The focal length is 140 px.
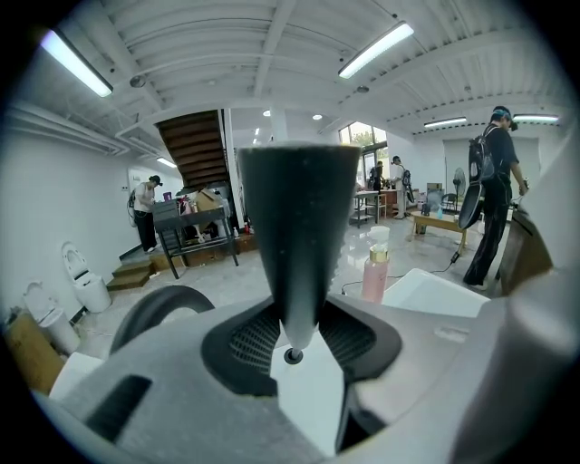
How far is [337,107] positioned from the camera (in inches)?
94.89

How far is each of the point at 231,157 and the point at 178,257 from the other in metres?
2.076

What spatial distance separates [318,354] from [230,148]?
3092 mm

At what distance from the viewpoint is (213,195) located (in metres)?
2.173

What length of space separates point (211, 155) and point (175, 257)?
252.9 centimetres

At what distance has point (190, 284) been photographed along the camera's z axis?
148.7cm

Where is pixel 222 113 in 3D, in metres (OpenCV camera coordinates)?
(-1.532, -2.528, 2.219)

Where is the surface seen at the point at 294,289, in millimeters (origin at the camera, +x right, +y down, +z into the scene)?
(1, 29, 64)

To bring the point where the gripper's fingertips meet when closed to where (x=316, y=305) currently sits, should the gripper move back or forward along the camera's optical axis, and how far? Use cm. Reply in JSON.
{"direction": "back", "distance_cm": 3.9}

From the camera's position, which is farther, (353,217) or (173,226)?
(353,217)

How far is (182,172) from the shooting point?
2.886 metres

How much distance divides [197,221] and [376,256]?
6.375ft

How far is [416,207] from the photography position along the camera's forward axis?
159.94 inches

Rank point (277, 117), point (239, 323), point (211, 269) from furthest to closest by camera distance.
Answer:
point (277, 117) > point (211, 269) > point (239, 323)

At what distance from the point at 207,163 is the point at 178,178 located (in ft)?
9.076

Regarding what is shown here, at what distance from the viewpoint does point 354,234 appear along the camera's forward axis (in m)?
2.649

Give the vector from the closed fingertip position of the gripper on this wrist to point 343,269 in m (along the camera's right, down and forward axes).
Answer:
(0.600, 0.429, 1.476)

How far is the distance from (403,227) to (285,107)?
361.8 centimetres

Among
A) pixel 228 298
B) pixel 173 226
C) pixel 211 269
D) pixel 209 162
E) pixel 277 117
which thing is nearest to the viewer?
pixel 228 298

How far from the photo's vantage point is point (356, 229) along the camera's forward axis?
115.06 inches

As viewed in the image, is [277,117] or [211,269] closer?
[211,269]

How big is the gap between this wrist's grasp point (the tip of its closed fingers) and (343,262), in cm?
180.4

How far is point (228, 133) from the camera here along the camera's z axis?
7.383 ft

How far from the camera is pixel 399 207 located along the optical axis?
3.192 m

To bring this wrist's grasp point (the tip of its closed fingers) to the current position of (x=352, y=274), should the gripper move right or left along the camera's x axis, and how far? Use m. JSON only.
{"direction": "right", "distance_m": 0.670}

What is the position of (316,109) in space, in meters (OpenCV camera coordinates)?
(0.507, -2.639, 2.371)

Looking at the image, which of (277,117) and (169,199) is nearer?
(169,199)
